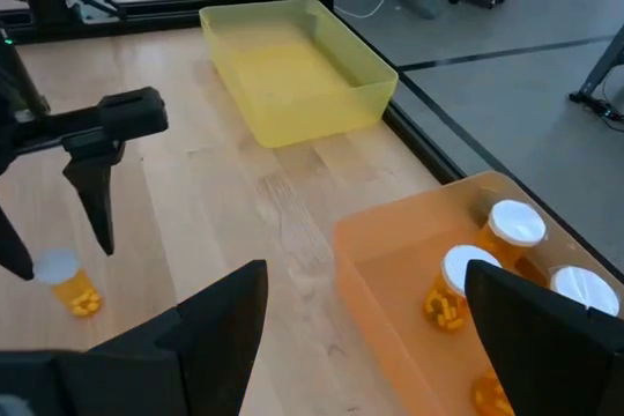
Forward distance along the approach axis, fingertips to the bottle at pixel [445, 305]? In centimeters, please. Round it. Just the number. 17
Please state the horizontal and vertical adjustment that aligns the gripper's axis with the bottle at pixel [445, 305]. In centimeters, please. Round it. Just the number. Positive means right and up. (+9, -13)
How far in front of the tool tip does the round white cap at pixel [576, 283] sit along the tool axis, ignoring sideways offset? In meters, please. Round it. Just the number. 0.14
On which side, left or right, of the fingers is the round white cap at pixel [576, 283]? right
